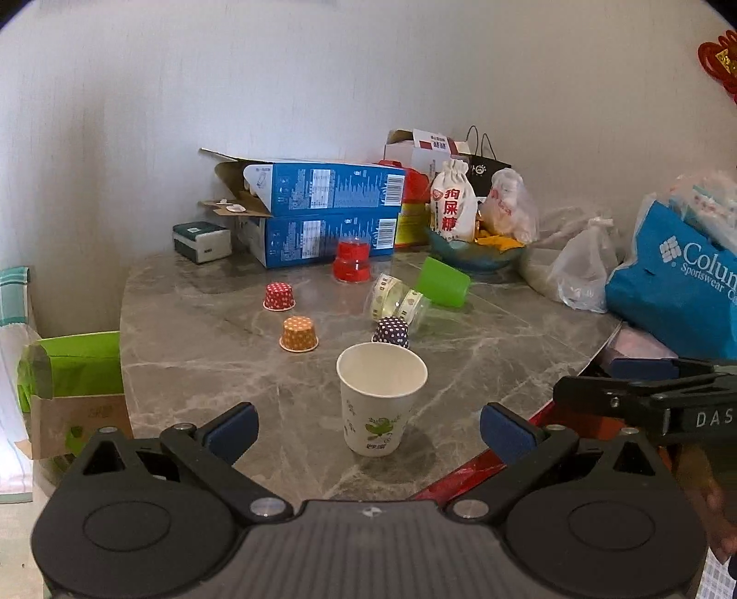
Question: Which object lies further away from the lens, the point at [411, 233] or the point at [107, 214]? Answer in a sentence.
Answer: Of the point at [411, 233] and the point at [107, 214], the more remote from the camera is the point at [411, 233].

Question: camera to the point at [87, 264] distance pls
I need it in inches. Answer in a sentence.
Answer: From the viewpoint of this photo, the point at [87, 264] is 23.7 in away.

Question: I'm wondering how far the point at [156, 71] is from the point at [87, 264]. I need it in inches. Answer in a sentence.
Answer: The real-world distance between the point at [87, 264] and the point at [156, 71] is approximately 18.8 in.

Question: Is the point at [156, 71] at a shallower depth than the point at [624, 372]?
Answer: No.

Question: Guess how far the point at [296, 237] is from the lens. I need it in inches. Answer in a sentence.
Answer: The z-distance from the camera to the point at [296, 237] is 25.6 in.

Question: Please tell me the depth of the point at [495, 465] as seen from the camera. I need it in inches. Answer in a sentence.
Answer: Looking through the camera, the point at [495, 465] is about 11.8 in away.

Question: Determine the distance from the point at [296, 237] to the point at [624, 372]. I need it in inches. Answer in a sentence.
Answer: The 3D distance between the point at [296, 237] and the point at [624, 372] comes to 23.5 in.

